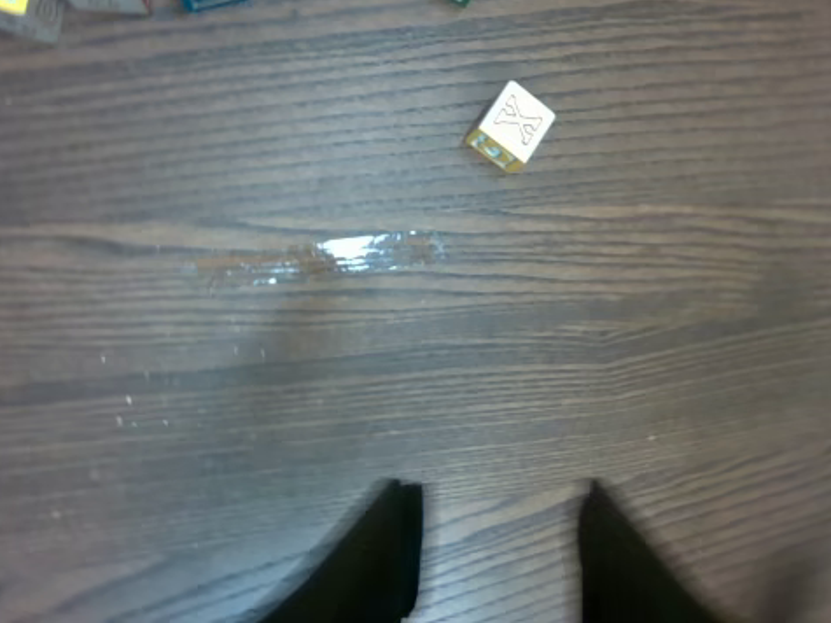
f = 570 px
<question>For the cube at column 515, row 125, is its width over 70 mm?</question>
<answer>No.</answer>
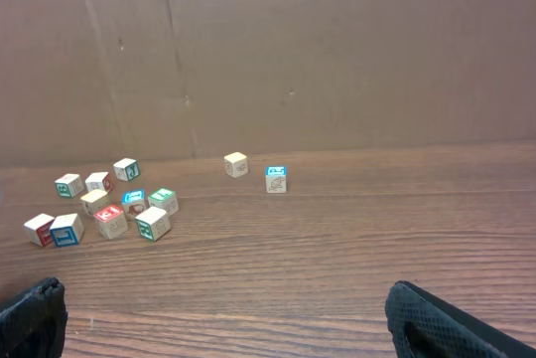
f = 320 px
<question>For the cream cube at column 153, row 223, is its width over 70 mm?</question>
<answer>No.</answer>
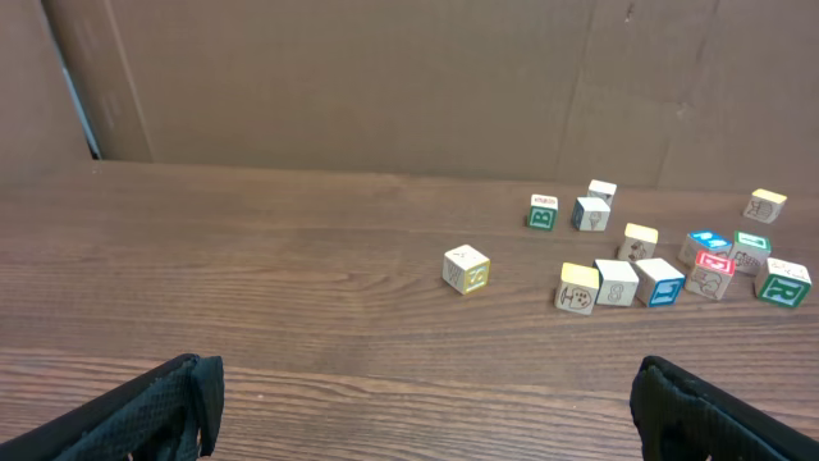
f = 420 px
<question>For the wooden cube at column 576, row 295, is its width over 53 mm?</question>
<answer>No.</answer>
